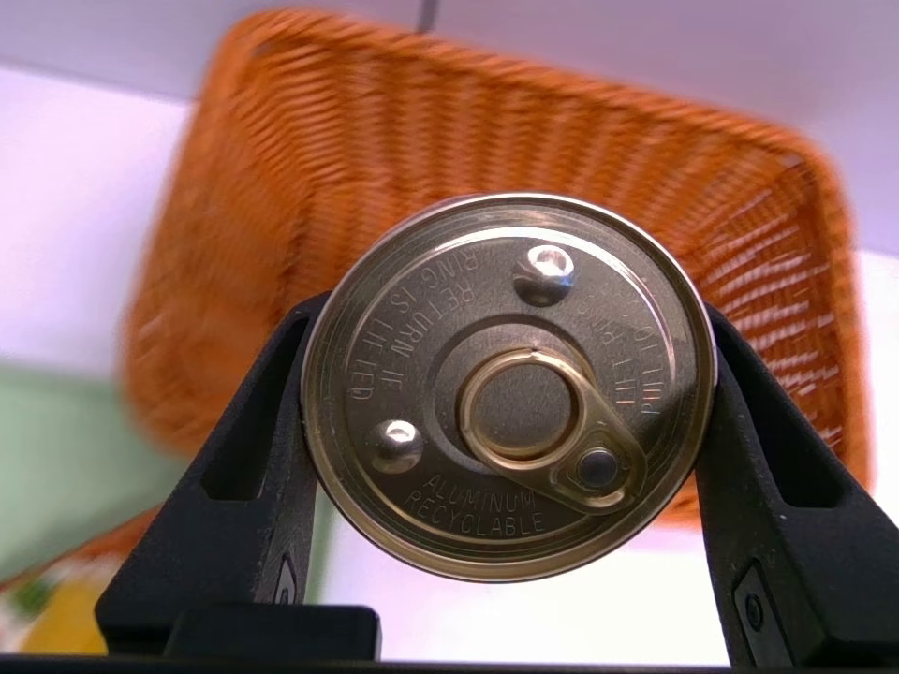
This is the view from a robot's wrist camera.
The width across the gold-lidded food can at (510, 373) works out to 2.6 in.
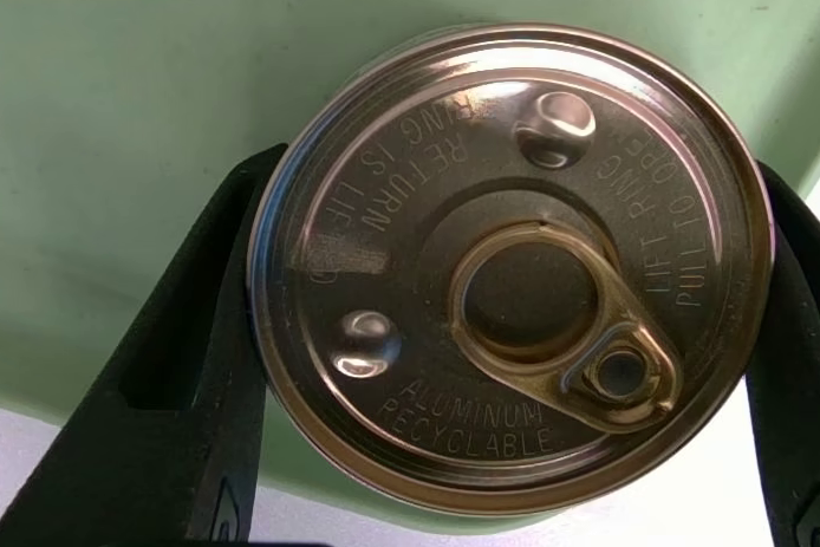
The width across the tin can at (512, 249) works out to 2.6 in.
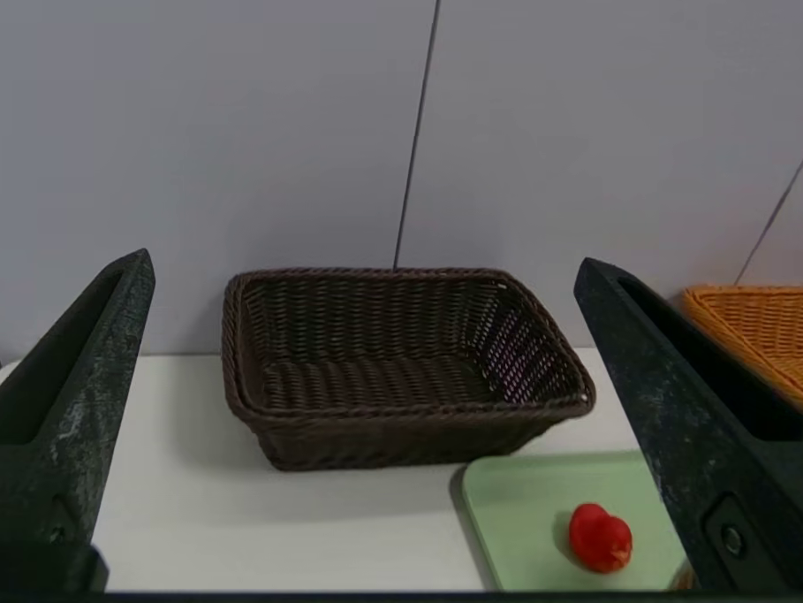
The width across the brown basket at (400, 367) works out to 7.3 in.
